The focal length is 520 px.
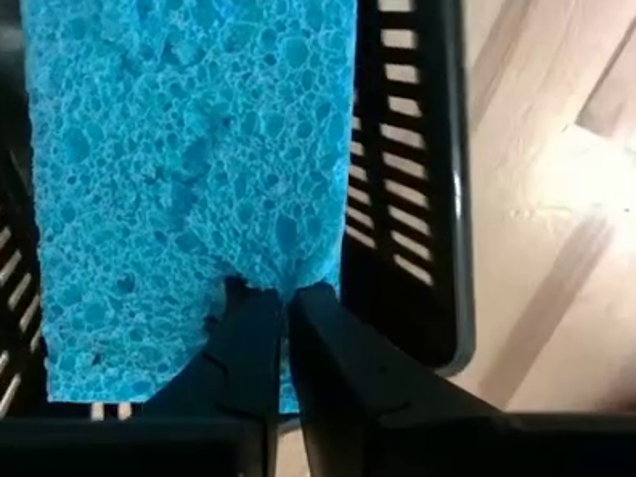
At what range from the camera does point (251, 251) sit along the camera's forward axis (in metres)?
0.103

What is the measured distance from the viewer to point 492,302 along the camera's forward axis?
21.5 centimetres

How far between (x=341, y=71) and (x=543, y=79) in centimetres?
10.8

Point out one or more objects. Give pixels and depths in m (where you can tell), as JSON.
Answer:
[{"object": "blue sponge", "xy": [190, 148], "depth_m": 0.097}, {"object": "black basket", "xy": [415, 180]}]

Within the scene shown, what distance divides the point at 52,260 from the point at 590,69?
17.6 centimetres

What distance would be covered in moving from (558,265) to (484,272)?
32mm

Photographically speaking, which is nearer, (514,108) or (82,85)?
(82,85)

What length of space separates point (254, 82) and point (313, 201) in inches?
1.00

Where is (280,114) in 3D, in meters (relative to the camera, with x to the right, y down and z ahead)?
(-0.007, -0.023, 0.098)

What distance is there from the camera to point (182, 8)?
0.293 feet

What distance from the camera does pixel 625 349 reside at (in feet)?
0.819

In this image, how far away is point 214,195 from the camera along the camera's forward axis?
9.9 cm

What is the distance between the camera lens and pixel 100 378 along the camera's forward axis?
10.5 cm

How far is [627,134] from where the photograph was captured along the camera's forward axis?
0.200 meters

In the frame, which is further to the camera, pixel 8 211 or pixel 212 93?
pixel 8 211

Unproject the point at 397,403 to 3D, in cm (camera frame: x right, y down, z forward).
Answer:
(0.9, 1.9, 6.3)

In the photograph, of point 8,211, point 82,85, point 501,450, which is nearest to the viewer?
point 501,450

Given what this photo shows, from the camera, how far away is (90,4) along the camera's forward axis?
3.43 inches
